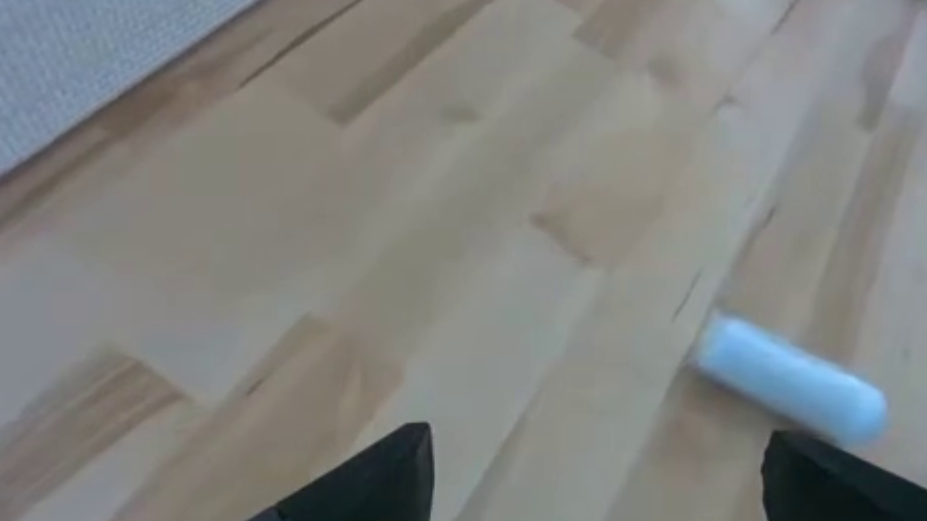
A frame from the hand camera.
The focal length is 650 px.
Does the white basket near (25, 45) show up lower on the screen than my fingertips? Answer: No.
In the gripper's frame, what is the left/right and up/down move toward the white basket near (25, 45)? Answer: Shift 17.7 centimetres left and 7.4 centimetres up.
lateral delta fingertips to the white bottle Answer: My estimate is 7.2 centimetres right.
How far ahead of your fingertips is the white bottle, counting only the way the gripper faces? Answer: 14.4 centimetres along the approach axis.
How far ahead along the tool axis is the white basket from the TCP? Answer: That'd be 13.0 centimetres.
